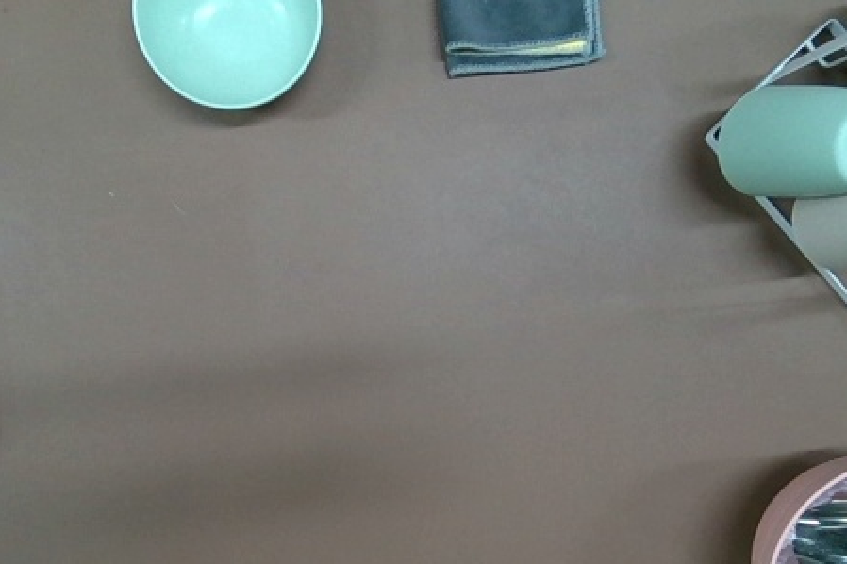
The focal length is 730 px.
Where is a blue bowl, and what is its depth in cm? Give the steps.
Position in the image: (229, 6)
Edges: (132, 11), (321, 11)
Apparent span = 321 − 132 = 189 px
True span ≈ 13.7 cm
Distance from the camera = focal length × true span / apparent span = 730 × 13.7 / 189 = 52.9 cm
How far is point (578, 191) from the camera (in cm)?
59.1
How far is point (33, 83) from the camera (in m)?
0.578
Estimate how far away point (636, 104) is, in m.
0.582
